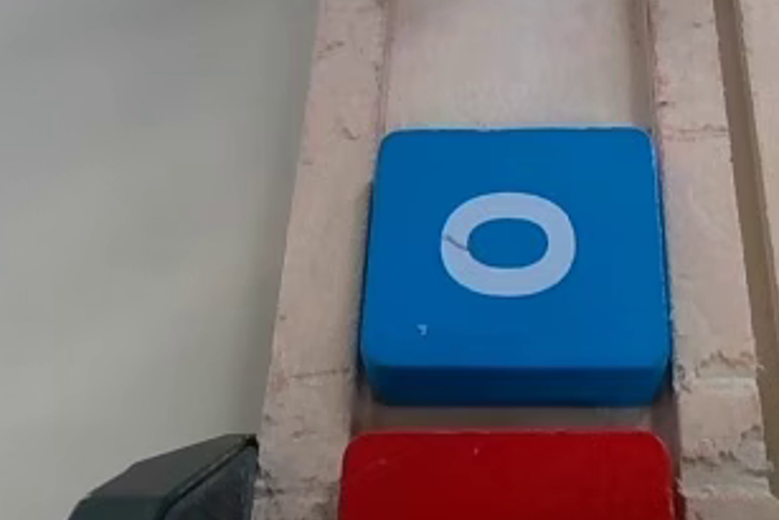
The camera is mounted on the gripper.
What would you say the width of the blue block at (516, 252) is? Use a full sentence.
Width-wise, the blue block at (516, 252) comes in at 31 mm.
